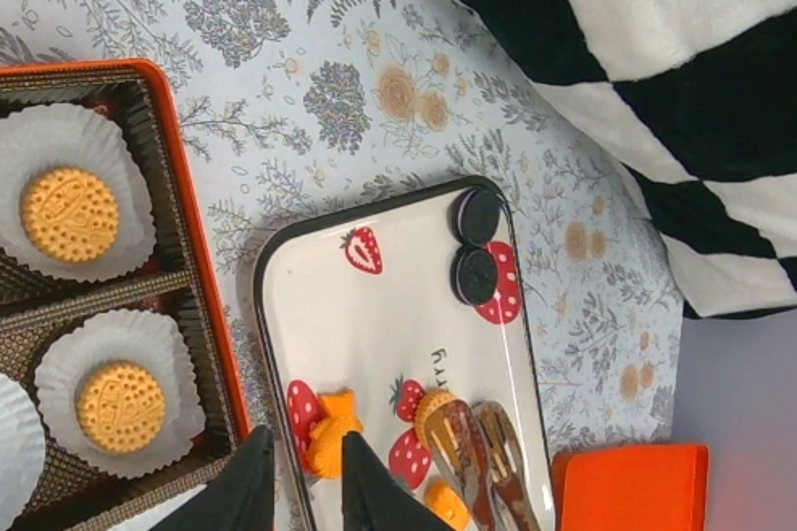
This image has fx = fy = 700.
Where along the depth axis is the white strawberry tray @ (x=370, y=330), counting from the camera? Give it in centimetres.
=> Depth: 50.3 cm.
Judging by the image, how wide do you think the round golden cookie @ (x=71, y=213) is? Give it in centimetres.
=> Around 4.7 cm across.
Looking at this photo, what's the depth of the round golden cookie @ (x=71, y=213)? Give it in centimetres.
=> Approximately 34.9 cm.
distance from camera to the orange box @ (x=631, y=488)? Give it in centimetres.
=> The camera is 74.5 cm from the orange box @ (x=631, y=488).
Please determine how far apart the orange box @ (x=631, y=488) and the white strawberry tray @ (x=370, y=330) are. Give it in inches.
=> Straight line: 16.5 in.
